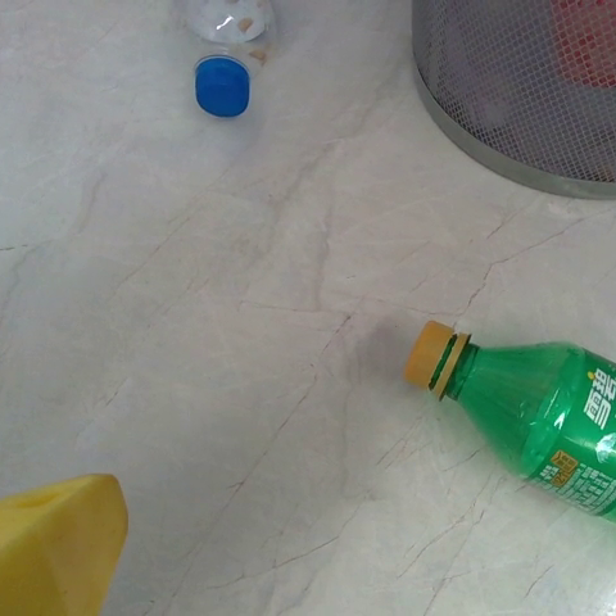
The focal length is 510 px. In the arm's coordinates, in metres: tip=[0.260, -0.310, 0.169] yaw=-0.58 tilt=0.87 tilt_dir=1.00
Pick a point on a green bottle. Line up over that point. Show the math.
Green bottle: pixel (573, 420)
Where the gripper would land: (372, 517)
Offset right in the image ≈ 0.074 m
Offset up in the image ≈ 0.032 m
Image right, in the arm's axes = (cos(yaw), sin(yaw)) = (cos(-0.58), sin(-0.58)) = (0.836, -0.548)
Image up, in the arm's axes = (-sin(yaw), cos(yaw)) = (0.548, 0.836)
Move = offset right × image right + offset up × image up = 0.074 × (0.836, -0.548) + 0.032 × (0.548, 0.836) = (0.079, -0.014) m
New position = tip + move = (0.260, -0.310) + (0.079, -0.014) = (0.339, -0.324) m
Length of the move = √(0.079² + (-0.014)²) = 0.080 m
Lined up before moving (within 0.02 m)? 0.080 ≥ 0.02, so no
